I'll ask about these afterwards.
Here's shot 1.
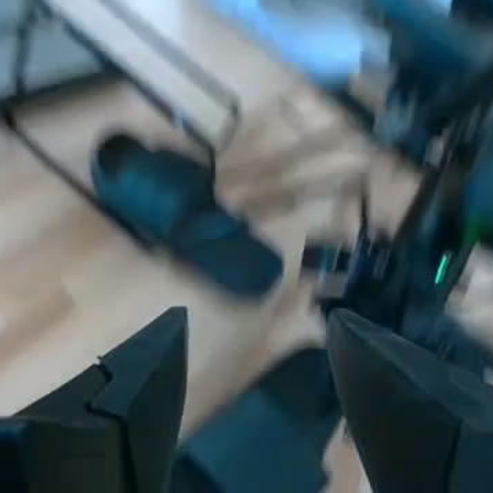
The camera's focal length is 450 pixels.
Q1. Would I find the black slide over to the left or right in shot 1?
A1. left

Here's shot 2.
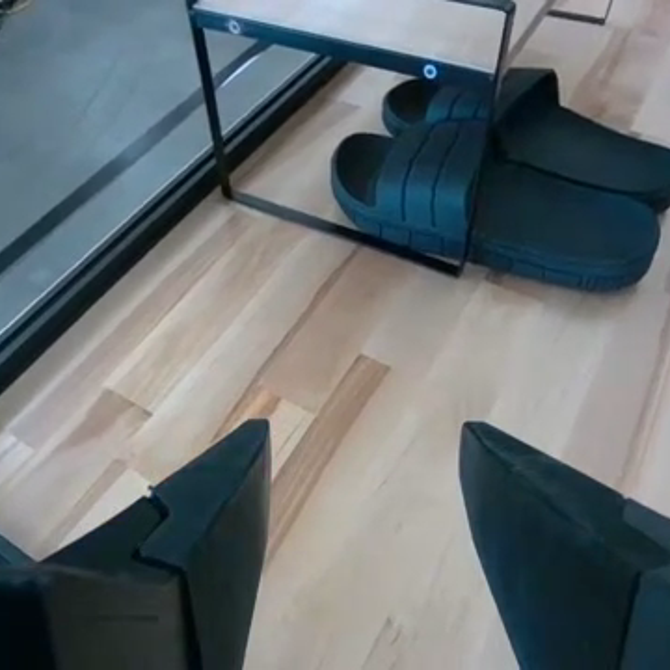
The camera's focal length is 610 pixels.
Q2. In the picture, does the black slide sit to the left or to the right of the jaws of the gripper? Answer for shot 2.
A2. right

